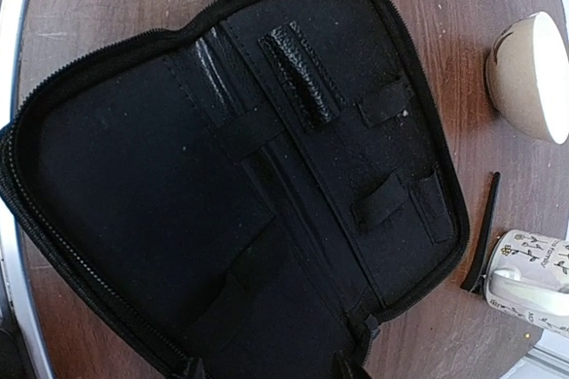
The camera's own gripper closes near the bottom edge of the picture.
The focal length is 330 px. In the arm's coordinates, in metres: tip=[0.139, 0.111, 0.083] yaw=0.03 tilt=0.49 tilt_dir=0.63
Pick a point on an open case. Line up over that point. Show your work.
Open case: at (142, 210)
Where the gripper would land: (216, 301)
Error right in the image: about -0.029 m
Error up in the image: about 0.046 m
Image right, in the arm's axes = (cos(yaw), sin(yaw)) = (cos(0.03), sin(0.03)) = (1.000, 0.030)
Image up, in the arm's axes = (-sin(yaw), cos(yaw)) = (-0.030, 1.000)
Move = error right * image right + error up * image up = -0.029 * (1.000, 0.030) + 0.046 * (-0.030, 1.000) = (-0.030, 0.045) m
New position = tip + move = (0.139, 0.111) + (-0.030, 0.045) = (0.109, 0.156) m
Length of the move = sqrt((-0.030)^2 + 0.045^2) = 0.054 m
Lined up to begin with (within 0.02 m)? 0.054 >= 0.02, so no
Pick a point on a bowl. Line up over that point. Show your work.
Bowl: at (531, 72)
Where the gripper would land: (216, 301)
Error right in the image: about 0.225 m
Error up in the image: about 0.129 m
Image right, in the arm's axes = (cos(yaw), sin(yaw)) = (cos(0.03), sin(0.03)) = (1.000, 0.030)
Image up, in the arm's axes = (-sin(yaw), cos(yaw)) = (-0.030, 1.000)
Move = error right * image right + error up * image up = 0.225 * (1.000, 0.030) + 0.129 * (-0.030, 1.000) = (0.221, 0.136) m
New position = tip + move = (0.139, 0.111) + (0.221, 0.136) = (0.360, 0.247) m
Length of the move = sqrt(0.221^2 + 0.136^2) = 0.259 m
Lined up to begin with (within 0.02 m)? 0.259 >= 0.02, so no
